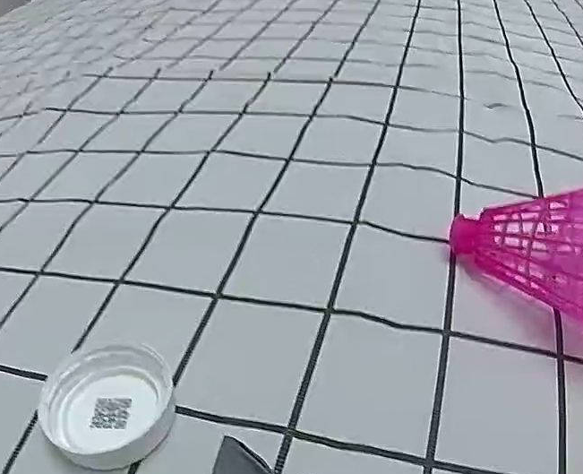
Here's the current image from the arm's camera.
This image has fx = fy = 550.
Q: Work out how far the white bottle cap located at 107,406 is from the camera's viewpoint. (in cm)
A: Estimated at 15.0 centimeters.
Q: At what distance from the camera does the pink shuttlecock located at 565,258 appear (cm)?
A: It's roughly 15.4 centimeters from the lens.
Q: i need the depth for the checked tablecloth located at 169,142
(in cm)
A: Approximately 27.9 centimeters.
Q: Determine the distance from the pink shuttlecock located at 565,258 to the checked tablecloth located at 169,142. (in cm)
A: Estimated: 19.9 centimeters.
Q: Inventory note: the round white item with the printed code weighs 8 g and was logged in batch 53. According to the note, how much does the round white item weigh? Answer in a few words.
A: 8 g
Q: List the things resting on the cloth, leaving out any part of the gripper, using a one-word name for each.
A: shuttlecock, lid
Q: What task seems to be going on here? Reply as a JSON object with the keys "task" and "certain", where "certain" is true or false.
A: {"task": "tabletop object manipulation", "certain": false}
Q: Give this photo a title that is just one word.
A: Tabletop
